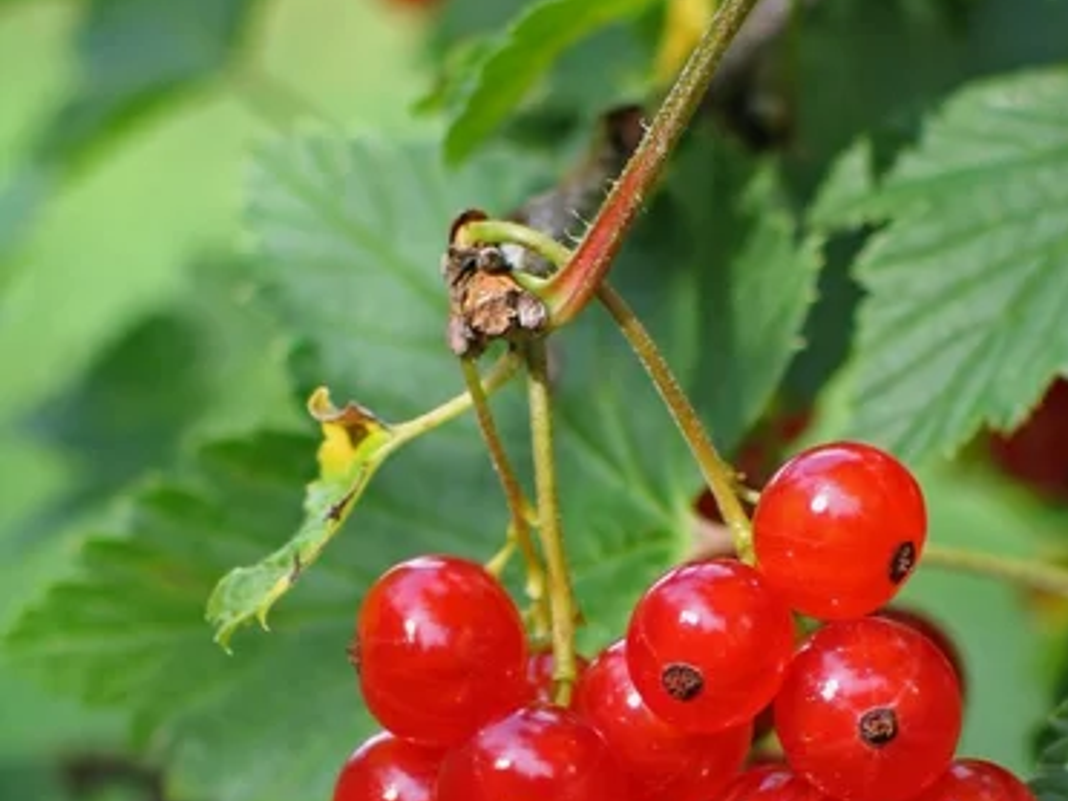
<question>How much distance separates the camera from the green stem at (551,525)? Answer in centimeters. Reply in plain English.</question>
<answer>Along the camera's viewing axis, the green stem at (551,525) is 17.7 cm out.</answer>
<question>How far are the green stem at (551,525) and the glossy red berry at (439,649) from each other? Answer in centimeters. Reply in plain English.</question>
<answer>The Euclidean distance from the green stem at (551,525) to the glossy red berry at (439,649) measures 0.9 cm.</answer>
